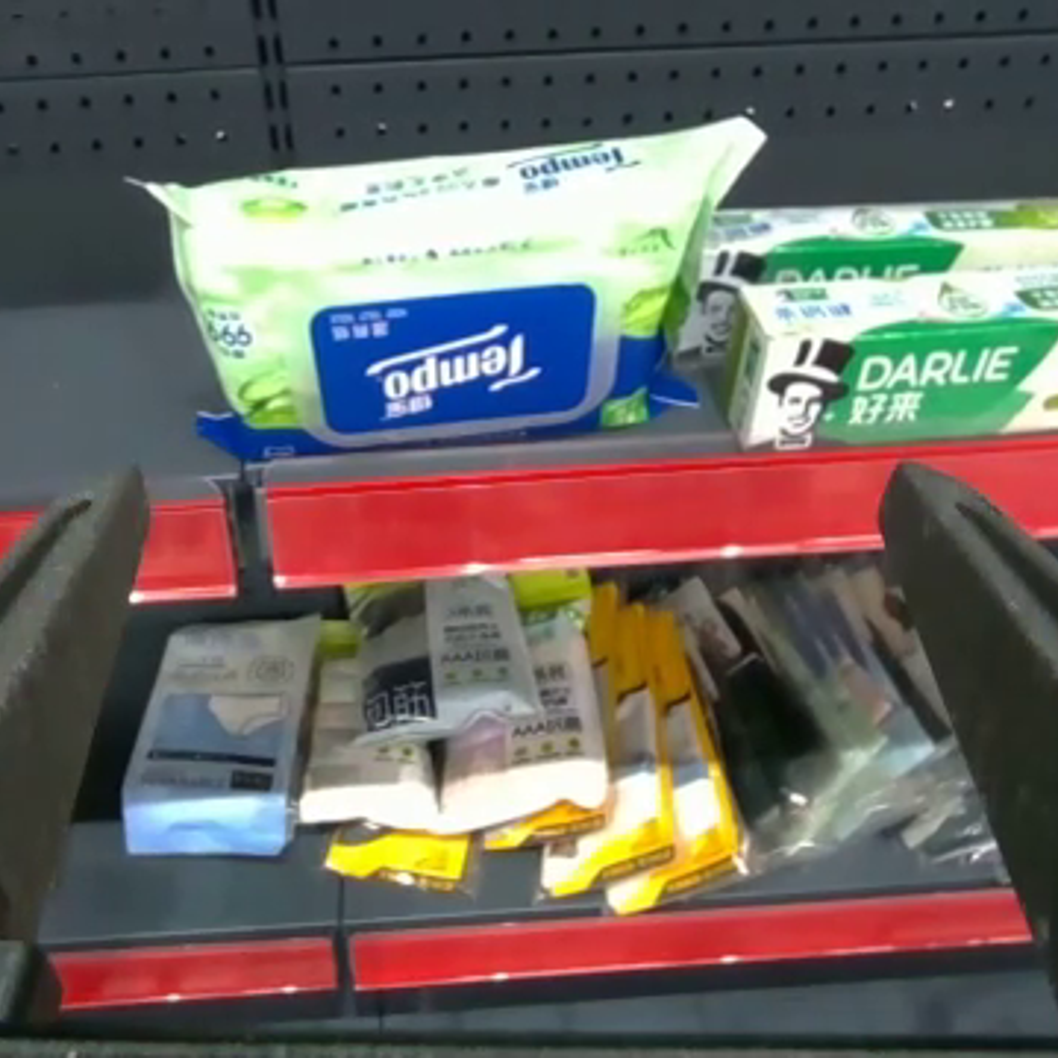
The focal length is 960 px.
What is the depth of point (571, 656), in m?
0.775
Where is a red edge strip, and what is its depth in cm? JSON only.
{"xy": [501, 953], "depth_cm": 74.4}
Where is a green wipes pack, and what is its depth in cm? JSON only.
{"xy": [433, 304], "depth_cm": 32.5}
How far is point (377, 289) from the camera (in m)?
0.317
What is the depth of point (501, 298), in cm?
32.8
